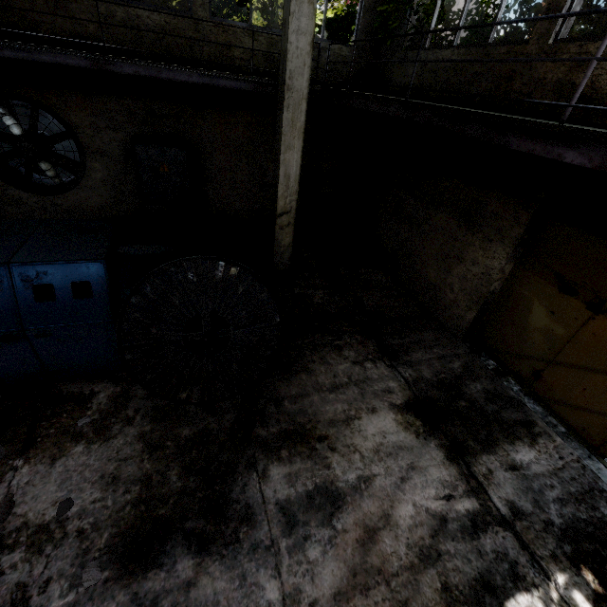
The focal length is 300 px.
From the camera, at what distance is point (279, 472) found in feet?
12.9

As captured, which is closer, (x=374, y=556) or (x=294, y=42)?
(x=374, y=556)

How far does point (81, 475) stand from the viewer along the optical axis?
11.9 feet

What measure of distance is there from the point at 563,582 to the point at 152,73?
924 centimetres

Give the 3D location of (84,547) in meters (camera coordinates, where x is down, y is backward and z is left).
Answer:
(2.50, -3.11, 2.24)

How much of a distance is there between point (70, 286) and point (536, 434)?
7257 mm

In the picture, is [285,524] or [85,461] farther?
[85,461]

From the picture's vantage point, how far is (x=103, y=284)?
4164 mm

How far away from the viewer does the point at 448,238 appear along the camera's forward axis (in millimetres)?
6629

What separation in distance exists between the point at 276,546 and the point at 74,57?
302 inches

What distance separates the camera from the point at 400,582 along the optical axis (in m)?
3.18

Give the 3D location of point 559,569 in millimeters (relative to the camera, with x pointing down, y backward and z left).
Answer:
(3015, -3439, -2897)

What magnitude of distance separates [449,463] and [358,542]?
1749 millimetres

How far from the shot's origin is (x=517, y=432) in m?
4.84

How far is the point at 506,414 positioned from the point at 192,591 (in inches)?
200

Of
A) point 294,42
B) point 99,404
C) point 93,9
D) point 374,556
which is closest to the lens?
point 374,556

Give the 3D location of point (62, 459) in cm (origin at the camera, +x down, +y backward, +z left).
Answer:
(193, -375, 298)

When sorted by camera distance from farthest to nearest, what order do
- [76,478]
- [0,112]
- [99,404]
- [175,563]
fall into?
1. [0,112]
2. [99,404]
3. [76,478]
4. [175,563]

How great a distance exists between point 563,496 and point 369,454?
104 inches

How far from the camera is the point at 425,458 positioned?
431 centimetres

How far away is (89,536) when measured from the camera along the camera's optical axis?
10.4 ft

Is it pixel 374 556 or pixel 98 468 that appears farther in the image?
pixel 98 468

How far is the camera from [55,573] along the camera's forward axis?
2932 millimetres
